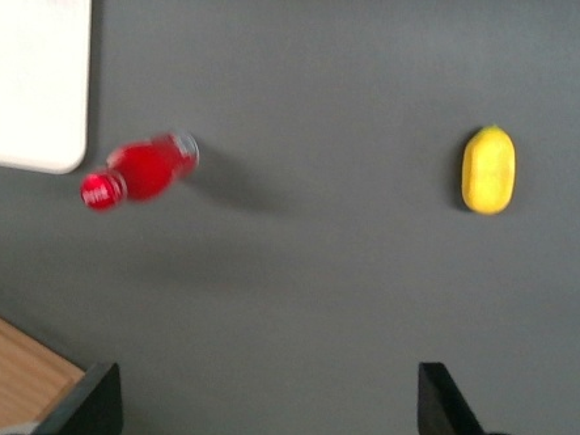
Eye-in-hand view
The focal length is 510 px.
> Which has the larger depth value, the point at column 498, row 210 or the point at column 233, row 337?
The more distant is the point at column 233, row 337.
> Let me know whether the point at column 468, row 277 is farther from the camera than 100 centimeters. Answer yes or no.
no
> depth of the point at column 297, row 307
About 57.6 centimeters from the camera.
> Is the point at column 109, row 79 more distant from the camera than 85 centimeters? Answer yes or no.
no
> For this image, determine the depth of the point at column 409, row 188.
Depth: 53.0 centimeters.
